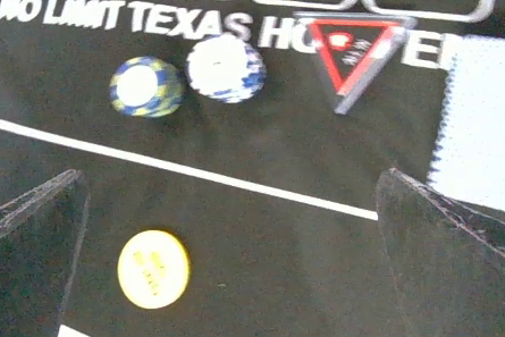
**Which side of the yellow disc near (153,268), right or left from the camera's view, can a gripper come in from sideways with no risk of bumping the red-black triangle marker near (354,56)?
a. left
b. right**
a.

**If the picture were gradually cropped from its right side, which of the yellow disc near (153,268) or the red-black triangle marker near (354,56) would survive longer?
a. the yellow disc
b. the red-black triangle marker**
a.

